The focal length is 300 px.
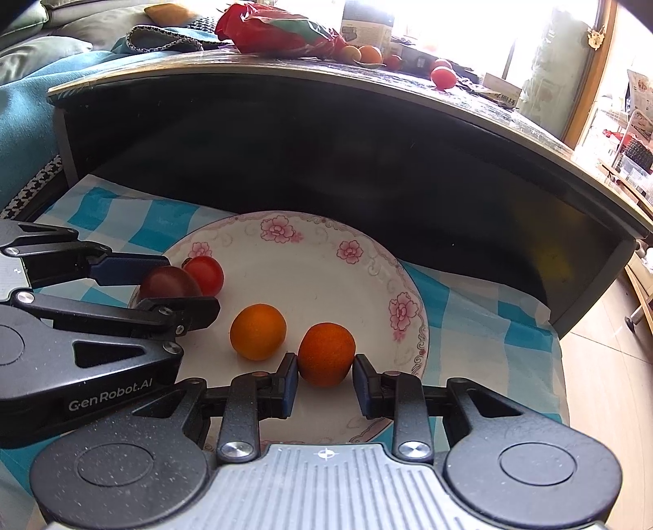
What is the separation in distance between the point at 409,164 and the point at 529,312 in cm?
17.2

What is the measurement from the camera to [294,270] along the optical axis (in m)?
0.22

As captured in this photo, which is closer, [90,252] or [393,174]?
[90,252]

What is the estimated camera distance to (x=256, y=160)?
0.712ft

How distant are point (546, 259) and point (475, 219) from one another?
0.08m

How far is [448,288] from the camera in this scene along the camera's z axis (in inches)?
8.52

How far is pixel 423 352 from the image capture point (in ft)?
0.52

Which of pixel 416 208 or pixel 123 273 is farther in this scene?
pixel 416 208

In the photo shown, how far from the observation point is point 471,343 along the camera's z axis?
20.2cm

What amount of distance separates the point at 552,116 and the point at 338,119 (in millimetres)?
2734

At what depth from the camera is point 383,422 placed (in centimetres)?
13.1

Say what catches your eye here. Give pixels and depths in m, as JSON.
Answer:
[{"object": "flowered plate", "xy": [286, 241], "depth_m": 0.232}, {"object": "deep orange fruit", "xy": [327, 354], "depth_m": 0.133}, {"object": "small red fruit", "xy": [205, 274], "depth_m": 0.179}, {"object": "lighter orange fruit", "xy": [258, 332], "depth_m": 0.163}, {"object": "dark table", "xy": [408, 102], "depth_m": 0.152}]

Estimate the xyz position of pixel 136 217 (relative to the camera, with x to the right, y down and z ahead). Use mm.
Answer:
(-188, -69, 250)

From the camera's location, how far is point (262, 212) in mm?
227

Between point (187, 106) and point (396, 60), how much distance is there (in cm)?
34.5

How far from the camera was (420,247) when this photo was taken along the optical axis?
0.785 ft

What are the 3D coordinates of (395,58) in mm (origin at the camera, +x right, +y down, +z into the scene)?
(105, -353, 359)

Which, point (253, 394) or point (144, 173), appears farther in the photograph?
point (144, 173)
